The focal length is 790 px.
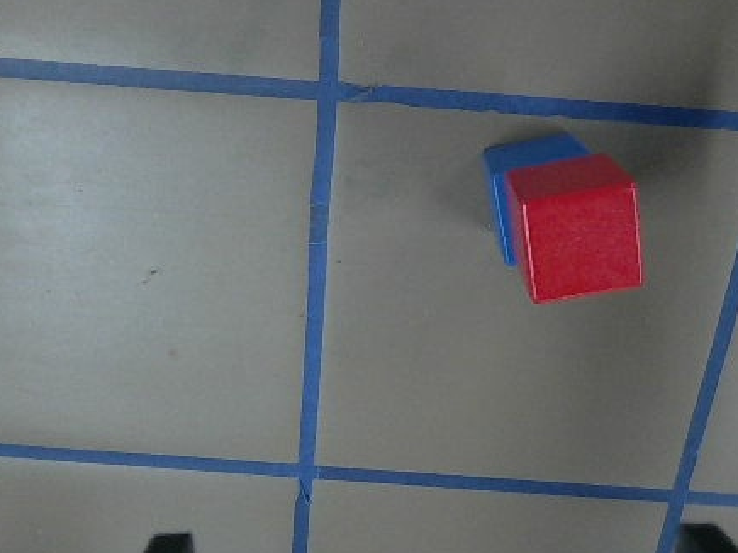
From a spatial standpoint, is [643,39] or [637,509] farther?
[637,509]

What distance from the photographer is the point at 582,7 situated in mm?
391

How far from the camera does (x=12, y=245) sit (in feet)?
1.459

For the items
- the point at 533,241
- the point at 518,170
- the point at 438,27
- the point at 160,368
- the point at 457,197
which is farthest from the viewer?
the point at 160,368

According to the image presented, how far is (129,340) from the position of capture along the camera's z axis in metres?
0.467

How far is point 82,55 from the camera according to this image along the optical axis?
404 mm

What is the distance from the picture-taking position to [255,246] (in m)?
0.443

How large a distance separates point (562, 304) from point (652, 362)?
6.7 cm

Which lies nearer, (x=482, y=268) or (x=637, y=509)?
(x=482, y=268)

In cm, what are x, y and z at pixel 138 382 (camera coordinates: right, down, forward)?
(-13.9, 6.4, 47.8)

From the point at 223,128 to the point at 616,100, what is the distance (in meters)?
0.207

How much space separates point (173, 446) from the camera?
0.495 m

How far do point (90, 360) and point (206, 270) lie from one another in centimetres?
9.4

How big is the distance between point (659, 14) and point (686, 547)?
0.321m

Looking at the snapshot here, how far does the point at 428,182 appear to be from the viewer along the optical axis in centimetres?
42.7

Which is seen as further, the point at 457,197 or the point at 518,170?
the point at 457,197

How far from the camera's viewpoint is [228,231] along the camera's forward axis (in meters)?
0.440

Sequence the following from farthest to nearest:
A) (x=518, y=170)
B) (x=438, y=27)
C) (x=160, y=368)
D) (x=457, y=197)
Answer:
(x=160, y=368) → (x=457, y=197) → (x=438, y=27) → (x=518, y=170)

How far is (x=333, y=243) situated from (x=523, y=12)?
0.516 ft

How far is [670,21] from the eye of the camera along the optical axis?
392 millimetres

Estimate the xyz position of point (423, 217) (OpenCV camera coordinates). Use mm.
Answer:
(30, -32, 435)

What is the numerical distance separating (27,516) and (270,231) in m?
0.260

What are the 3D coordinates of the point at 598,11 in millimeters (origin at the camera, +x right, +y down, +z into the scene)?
(114, -133, 391)
